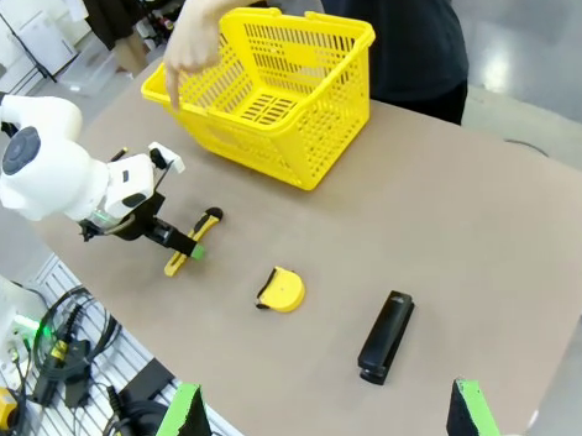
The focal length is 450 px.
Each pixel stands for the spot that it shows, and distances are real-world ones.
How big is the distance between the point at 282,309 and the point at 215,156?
0.38m

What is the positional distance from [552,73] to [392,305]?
202.4 cm

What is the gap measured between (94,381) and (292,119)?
68.4 centimetres

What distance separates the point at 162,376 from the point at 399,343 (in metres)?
0.48

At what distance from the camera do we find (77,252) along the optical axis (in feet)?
2.80

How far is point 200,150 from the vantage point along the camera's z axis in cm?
89.3

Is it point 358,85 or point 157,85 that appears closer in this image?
point 358,85

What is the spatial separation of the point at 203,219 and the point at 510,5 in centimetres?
254.9

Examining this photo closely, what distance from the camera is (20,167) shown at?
1.555ft

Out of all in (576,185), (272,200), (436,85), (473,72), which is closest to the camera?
(576,185)

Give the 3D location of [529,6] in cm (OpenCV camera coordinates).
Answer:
(143.8, -134.1, 228.1)

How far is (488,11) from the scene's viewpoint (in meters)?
2.34

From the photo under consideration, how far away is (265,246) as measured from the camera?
0.71m

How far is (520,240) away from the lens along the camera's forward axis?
573mm

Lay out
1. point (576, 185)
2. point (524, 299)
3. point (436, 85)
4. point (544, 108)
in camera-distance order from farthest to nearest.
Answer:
1. point (544, 108)
2. point (436, 85)
3. point (576, 185)
4. point (524, 299)

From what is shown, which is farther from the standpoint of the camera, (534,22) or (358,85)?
(534,22)

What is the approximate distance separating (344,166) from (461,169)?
0.20 metres

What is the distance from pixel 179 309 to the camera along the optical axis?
27.27 inches

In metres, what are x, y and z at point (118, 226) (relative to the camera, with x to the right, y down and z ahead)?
(-0.246, 0.010, 0.606)

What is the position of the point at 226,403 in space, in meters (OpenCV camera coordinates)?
(-0.092, 0.255, 0.580)

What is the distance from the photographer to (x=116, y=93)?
3.06 metres

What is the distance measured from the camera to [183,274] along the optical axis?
730mm
